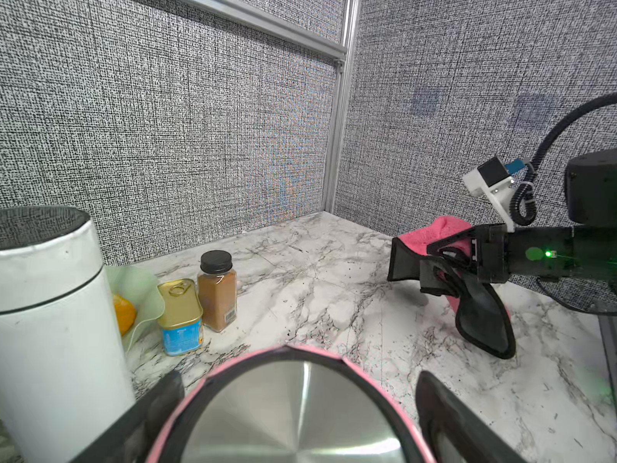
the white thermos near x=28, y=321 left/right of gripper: left
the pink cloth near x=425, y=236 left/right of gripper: right
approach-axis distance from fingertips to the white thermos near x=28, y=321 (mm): 33
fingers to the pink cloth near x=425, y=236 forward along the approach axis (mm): 302
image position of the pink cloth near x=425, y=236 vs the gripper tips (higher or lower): higher
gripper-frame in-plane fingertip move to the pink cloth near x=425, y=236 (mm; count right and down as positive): 207, 98
